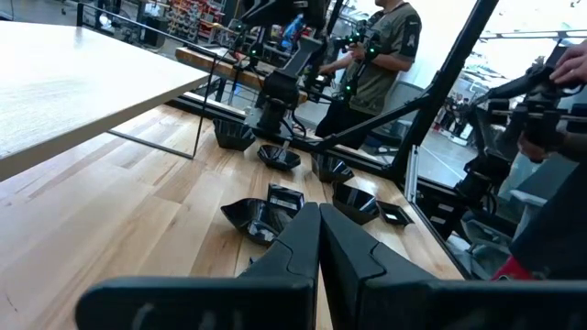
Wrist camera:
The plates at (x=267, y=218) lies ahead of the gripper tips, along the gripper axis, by 9.8 inches.
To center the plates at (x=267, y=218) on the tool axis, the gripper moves 1.9 inches left and 5.6 inches down.
